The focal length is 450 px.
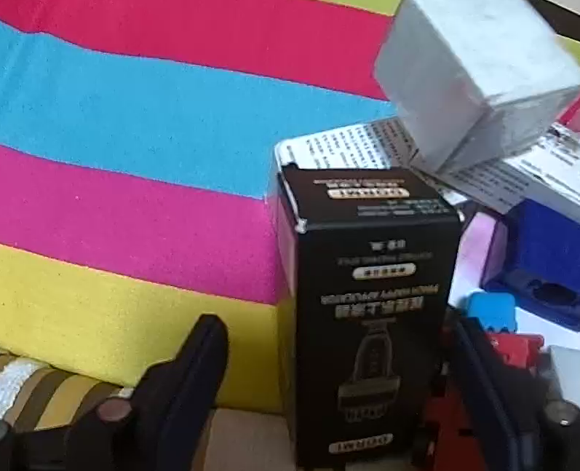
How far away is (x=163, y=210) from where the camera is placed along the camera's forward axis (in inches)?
6.90

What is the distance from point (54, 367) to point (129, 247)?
57 mm

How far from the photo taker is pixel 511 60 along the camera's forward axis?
95mm

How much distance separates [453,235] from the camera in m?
0.096

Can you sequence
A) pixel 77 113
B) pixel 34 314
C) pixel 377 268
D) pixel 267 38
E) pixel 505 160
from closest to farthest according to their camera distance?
pixel 377 268 < pixel 505 160 < pixel 34 314 < pixel 77 113 < pixel 267 38

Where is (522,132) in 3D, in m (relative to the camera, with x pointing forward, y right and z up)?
(0.112, 0.065, 0.029)

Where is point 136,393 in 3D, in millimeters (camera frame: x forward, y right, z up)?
(86, -32, -33)

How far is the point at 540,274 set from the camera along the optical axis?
124mm

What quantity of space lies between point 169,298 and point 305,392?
0.075 metres

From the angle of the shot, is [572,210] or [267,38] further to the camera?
[267,38]

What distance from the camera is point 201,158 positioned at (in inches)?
7.30

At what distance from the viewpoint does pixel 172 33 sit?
0.207m

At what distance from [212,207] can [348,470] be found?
0.362 feet

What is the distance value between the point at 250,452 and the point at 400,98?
0.114m

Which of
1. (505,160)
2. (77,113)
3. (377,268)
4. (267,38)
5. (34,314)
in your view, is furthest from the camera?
(267,38)

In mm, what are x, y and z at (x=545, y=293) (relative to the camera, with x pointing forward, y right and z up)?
(131, 84, -20)

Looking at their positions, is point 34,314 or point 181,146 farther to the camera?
point 181,146

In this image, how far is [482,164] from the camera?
0.434 feet

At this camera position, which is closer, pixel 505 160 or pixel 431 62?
pixel 431 62

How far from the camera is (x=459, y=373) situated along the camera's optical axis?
0.327ft

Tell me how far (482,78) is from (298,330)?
0.072 m

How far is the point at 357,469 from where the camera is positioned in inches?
4.97

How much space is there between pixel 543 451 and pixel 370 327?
0.163 ft
